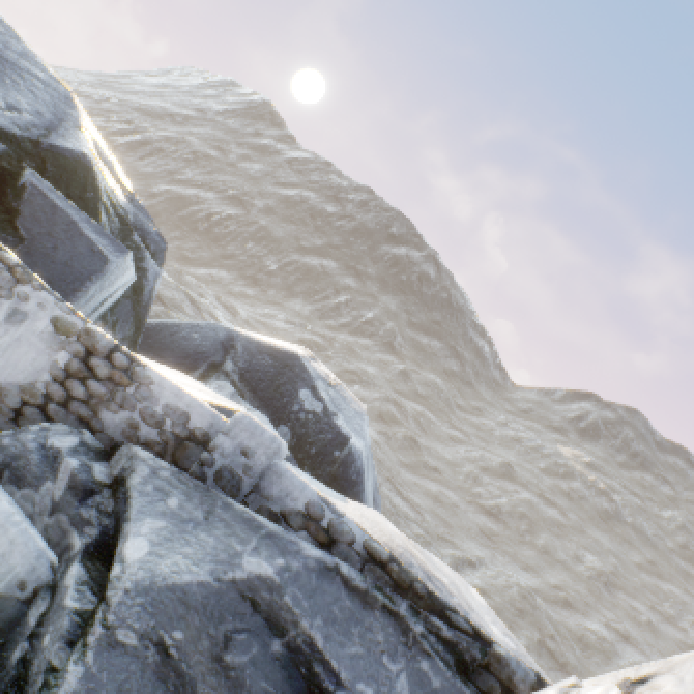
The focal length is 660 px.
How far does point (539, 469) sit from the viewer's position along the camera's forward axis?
2883 inches

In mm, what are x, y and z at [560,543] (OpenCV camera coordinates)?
(17925, 15980, 56361)

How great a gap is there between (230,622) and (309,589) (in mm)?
782

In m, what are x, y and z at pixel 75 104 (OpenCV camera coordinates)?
(-6.47, -5.89, 15.85)

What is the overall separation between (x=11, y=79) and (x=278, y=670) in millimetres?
13342

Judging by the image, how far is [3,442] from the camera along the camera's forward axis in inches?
333

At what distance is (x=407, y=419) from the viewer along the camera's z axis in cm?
6230

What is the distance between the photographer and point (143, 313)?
60.2 ft

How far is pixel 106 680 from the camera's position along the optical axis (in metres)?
6.16

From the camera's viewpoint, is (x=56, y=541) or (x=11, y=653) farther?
(x=56, y=541)

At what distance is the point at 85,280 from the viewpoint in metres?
12.6

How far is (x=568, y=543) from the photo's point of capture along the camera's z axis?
189ft

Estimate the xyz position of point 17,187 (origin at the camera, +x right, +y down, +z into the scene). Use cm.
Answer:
(-610, -305, 1261)

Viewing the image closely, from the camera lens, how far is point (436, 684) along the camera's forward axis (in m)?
7.16

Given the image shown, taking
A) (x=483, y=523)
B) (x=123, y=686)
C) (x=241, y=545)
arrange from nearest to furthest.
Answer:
1. (x=123, y=686)
2. (x=241, y=545)
3. (x=483, y=523)

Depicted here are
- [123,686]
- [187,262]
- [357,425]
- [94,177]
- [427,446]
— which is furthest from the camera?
[187,262]

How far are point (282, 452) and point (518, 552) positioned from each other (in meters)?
45.7

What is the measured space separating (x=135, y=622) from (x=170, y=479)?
1.68 m

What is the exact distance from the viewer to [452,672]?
24.1ft

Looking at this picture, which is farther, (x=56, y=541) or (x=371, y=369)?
(x=371, y=369)

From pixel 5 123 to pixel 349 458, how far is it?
10801 mm

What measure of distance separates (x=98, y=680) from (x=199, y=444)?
2.91m

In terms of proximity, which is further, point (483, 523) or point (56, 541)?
point (483, 523)
